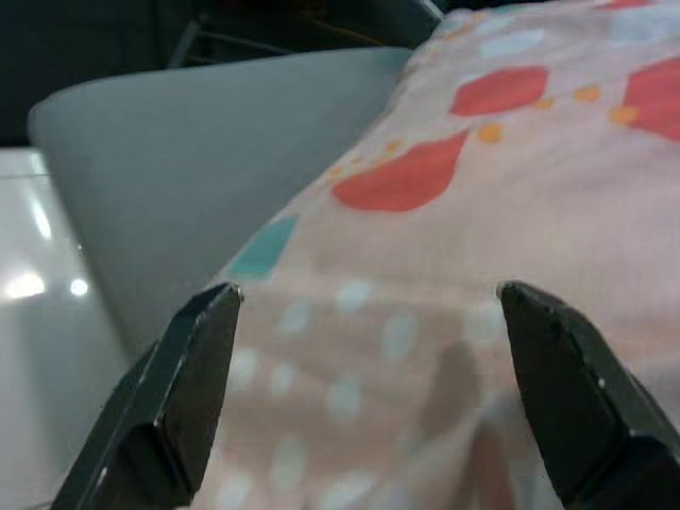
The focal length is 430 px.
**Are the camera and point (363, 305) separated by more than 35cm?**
Nope.

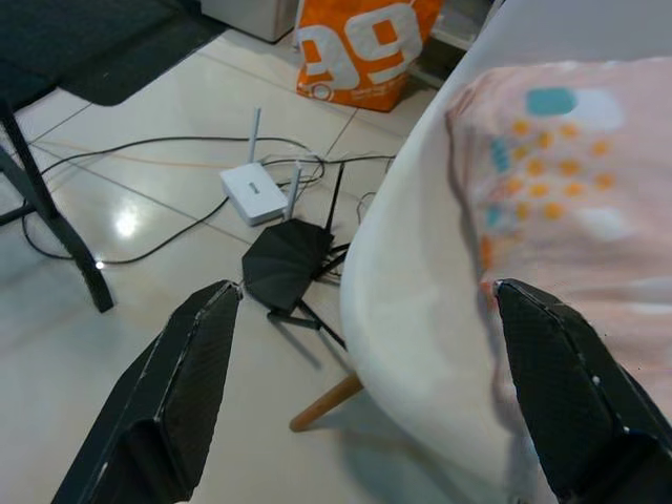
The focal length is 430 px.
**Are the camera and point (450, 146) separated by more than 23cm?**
Yep.

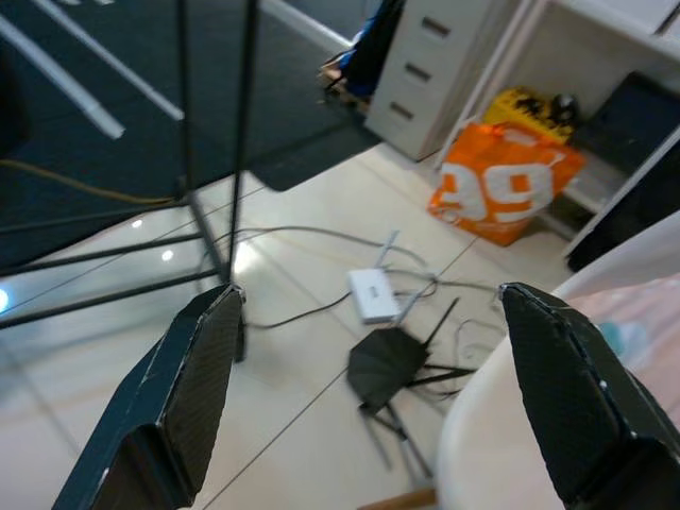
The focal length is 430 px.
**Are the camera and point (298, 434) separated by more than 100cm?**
Nope.

